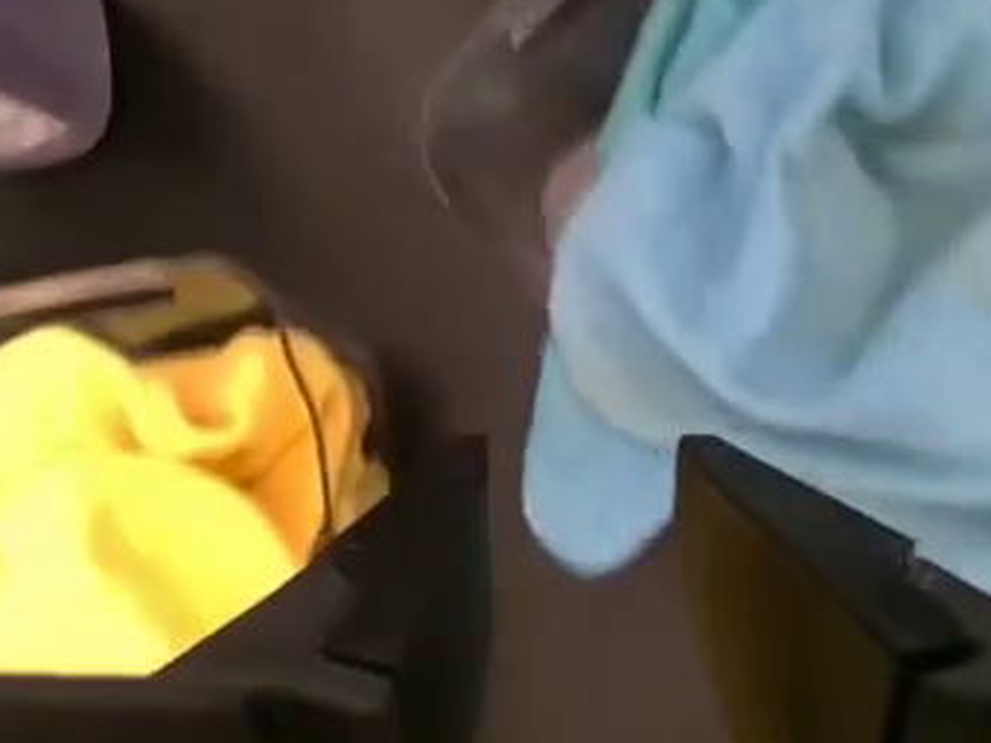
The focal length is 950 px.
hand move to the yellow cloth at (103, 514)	Left: 135 mm, down: 98 mm, forward: 158 mm
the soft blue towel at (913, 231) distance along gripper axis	130 mm
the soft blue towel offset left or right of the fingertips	Right: 91 mm
